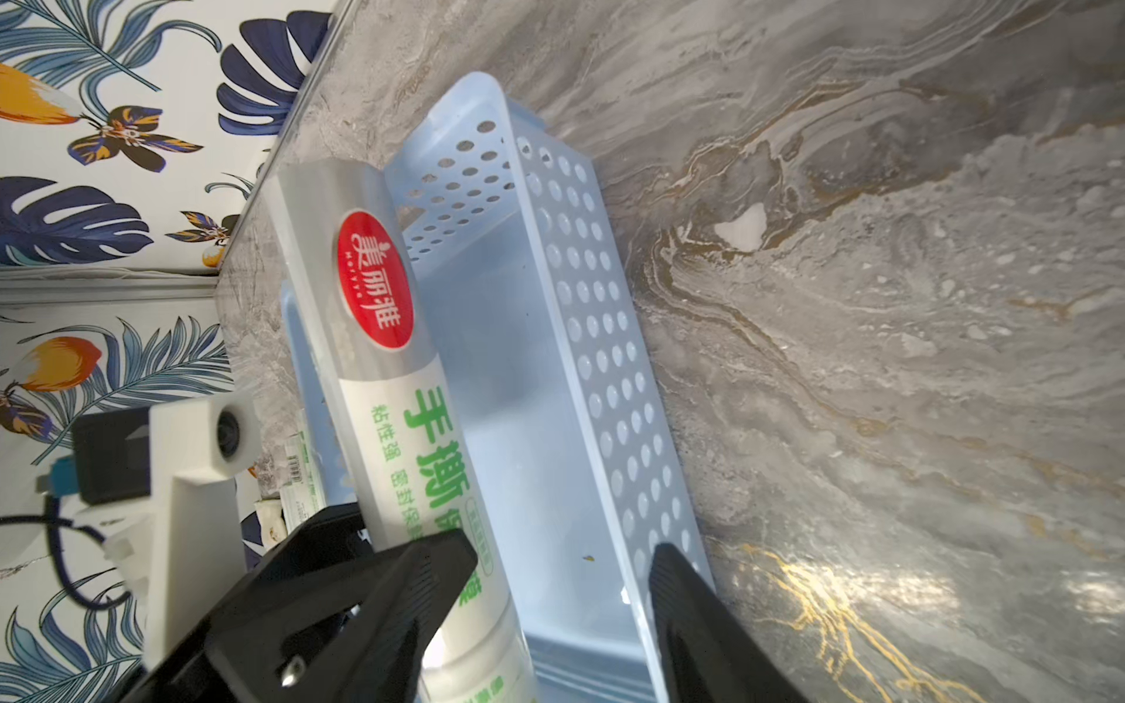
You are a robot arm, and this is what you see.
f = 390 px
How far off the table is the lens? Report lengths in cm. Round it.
20 cm

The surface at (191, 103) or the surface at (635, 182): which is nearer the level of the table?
the surface at (635, 182)

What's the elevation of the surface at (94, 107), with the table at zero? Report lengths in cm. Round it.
14 cm

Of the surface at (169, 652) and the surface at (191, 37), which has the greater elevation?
the surface at (169, 652)

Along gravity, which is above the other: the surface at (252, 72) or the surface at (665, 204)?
the surface at (252, 72)

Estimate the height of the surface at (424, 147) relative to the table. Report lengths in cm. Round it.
8 cm

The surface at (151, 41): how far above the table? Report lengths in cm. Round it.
10 cm

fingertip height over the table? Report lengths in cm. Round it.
13 cm

